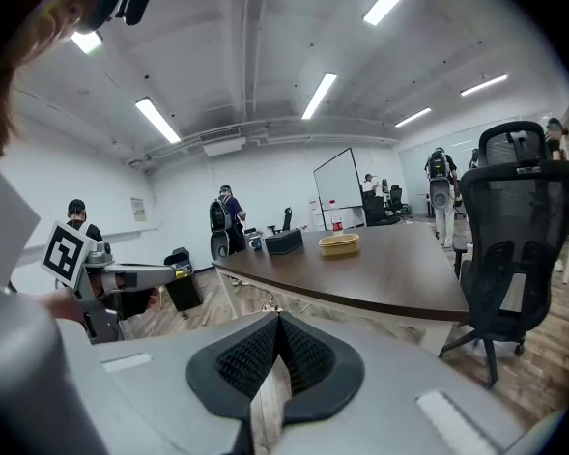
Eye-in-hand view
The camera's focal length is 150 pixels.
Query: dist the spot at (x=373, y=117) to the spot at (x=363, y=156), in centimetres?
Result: ~152.1 centimetres
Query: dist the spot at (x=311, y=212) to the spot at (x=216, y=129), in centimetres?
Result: ~317.7 centimetres
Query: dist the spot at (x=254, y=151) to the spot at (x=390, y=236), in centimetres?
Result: ~412.5 centimetres
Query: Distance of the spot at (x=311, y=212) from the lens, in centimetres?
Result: Roughly 423.6 centimetres from the viewpoint.
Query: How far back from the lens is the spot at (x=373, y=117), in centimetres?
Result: 403.5 centimetres from the camera.
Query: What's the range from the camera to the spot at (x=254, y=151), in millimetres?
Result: The spot at (x=254, y=151) sits about 3845 millimetres away.
